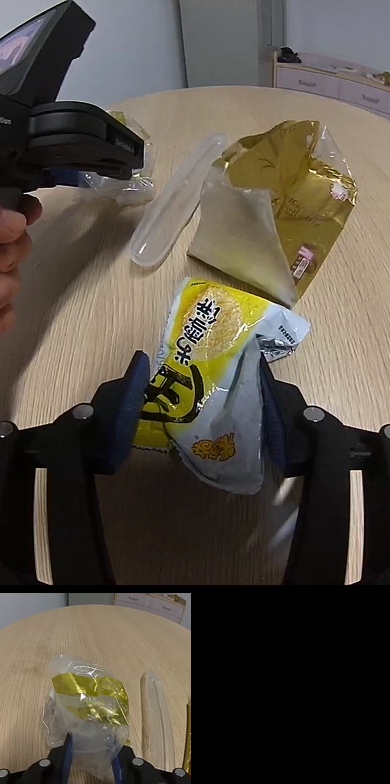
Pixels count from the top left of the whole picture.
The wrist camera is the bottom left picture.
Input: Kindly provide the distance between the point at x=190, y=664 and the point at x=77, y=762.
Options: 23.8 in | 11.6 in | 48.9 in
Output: 11.6 in
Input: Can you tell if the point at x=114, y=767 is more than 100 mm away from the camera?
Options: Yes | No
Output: No
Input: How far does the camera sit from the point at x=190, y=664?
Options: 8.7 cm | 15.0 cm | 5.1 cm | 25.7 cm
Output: 25.7 cm
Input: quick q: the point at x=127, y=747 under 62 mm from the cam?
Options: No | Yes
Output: No
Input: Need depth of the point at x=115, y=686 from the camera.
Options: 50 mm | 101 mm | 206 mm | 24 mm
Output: 101 mm
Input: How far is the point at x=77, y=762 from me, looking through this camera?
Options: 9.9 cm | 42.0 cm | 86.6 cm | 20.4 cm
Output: 9.9 cm
